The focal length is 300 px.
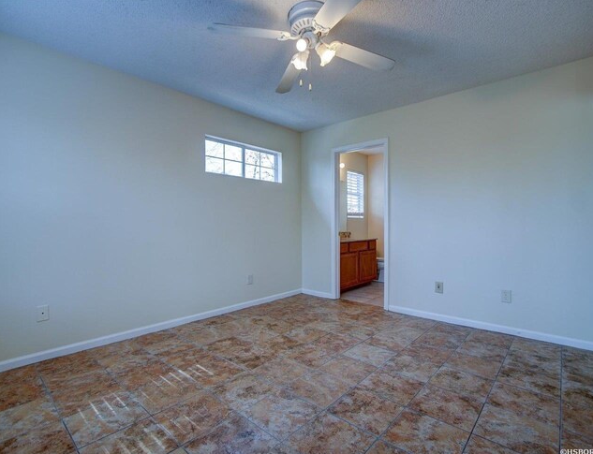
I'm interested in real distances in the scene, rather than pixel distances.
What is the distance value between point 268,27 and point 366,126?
2166 millimetres

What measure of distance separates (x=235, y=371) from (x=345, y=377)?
820mm

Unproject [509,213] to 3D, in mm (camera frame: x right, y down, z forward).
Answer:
(2129, -132, 2989)

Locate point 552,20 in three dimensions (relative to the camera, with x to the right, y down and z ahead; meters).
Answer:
(1.78, -1.44, 2.09)

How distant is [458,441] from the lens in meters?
1.51

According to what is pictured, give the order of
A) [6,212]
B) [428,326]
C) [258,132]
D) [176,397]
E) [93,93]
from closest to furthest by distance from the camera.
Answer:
1. [176,397]
2. [6,212]
3. [93,93]
4. [428,326]
5. [258,132]

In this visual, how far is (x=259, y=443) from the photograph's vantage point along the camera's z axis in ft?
4.97

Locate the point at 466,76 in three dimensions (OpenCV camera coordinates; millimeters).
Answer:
(1660, -1469, 2910)

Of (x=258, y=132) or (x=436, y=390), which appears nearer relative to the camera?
(x=436, y=390)

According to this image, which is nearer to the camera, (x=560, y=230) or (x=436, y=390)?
(x=436, y=390)

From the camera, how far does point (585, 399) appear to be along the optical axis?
185 centimetres

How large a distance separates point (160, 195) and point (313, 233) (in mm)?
2322

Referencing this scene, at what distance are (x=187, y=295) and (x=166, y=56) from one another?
93.7 inches

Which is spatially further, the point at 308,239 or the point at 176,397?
the point at 308,239

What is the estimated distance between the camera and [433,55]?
2.55 meters

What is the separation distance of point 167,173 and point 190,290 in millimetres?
1324

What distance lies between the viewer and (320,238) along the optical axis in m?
4.59

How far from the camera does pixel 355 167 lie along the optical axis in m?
6.26

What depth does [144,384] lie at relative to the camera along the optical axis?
2076 millimetres

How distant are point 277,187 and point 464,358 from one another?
121 inches

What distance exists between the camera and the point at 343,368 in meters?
2.29

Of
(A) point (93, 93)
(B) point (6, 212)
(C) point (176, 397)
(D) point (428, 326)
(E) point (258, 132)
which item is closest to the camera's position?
(C) point (176, 397)

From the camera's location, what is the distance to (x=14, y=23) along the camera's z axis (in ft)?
7.07
